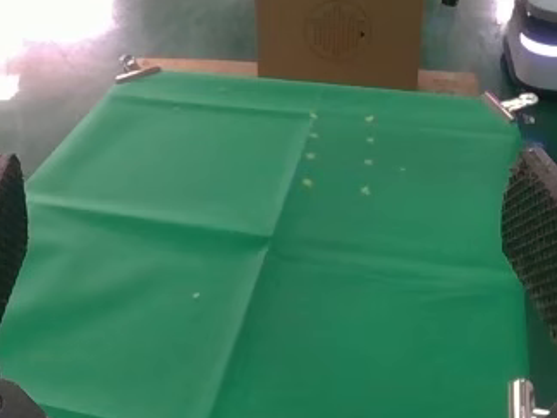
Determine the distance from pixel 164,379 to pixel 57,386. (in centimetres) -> I'd say 9.0cm.
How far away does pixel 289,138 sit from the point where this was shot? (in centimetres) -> 96.8cm or so.
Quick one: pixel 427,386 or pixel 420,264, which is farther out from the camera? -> Pixel 420,264, by depth.
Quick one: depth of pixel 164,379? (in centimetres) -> I'd estimate 65.2cm.
